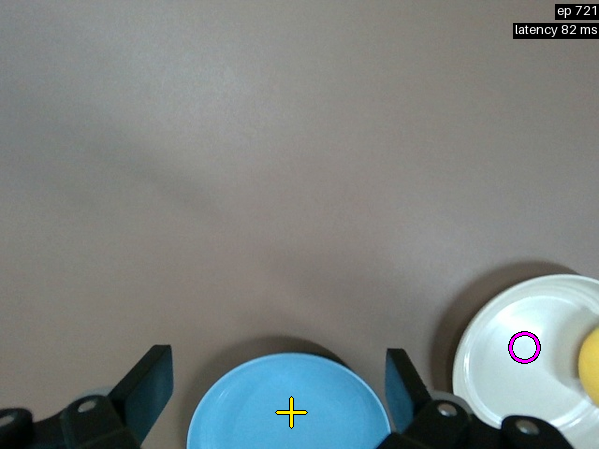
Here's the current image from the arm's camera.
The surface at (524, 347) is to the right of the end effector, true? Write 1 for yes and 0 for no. 1
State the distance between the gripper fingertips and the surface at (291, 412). 0.231 meters.
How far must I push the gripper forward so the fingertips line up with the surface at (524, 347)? 0.191 meters.
